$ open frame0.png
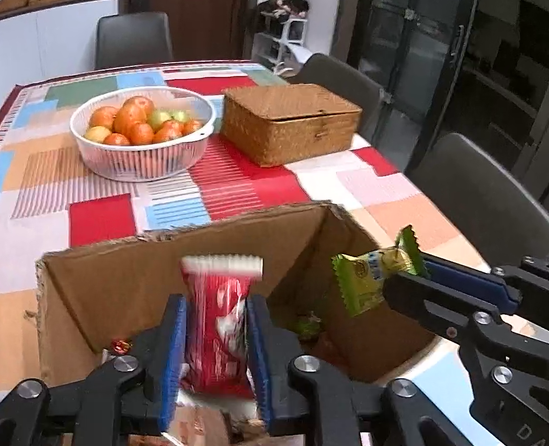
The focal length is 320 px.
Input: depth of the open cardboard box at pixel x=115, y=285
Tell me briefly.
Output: 211 mm from the camera.
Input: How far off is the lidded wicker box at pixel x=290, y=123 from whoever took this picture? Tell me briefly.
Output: I'd say 519 mm.
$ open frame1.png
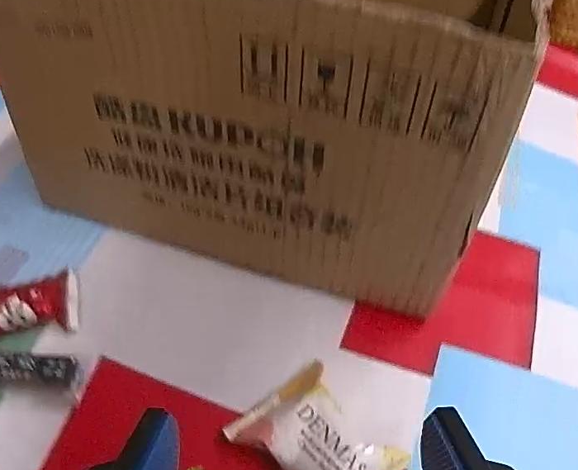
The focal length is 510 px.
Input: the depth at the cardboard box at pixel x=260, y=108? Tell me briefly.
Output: 177 mm, roughly.
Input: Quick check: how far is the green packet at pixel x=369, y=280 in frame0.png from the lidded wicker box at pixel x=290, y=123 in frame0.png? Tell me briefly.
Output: They're about 417 mm apart.
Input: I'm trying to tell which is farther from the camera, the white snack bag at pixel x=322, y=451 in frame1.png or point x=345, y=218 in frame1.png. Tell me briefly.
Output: The farther one is point x=345, y=218 in frame1.png.
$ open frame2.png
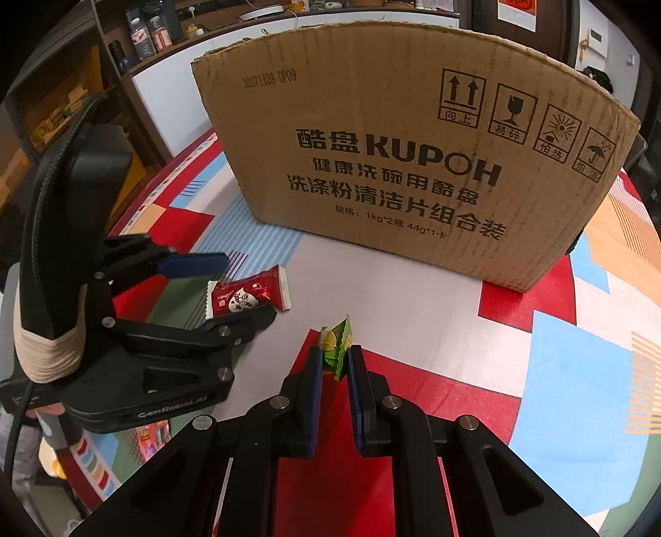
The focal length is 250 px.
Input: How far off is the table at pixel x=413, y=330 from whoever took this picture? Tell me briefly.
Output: Maybe 154 mm.
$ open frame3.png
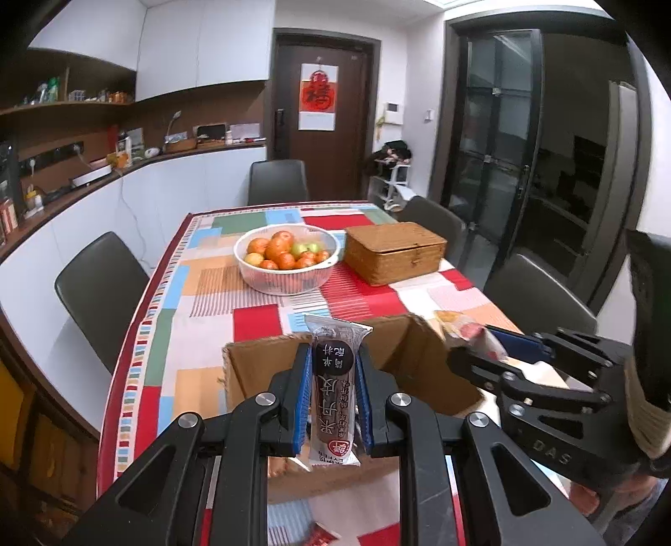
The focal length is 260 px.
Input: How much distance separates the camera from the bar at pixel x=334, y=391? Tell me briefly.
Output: Its depth is about 104 mm.
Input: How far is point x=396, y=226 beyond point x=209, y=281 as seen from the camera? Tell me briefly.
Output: About 118 mm.
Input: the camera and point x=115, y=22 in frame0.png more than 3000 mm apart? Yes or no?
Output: no
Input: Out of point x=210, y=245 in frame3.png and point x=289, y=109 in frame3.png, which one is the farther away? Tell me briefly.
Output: Farther: point x=289, y=109 in frame3.png
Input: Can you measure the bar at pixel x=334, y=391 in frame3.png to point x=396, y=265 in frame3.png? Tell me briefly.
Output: Around 527 mm, point to point.
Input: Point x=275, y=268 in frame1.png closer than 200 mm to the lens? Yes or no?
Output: no
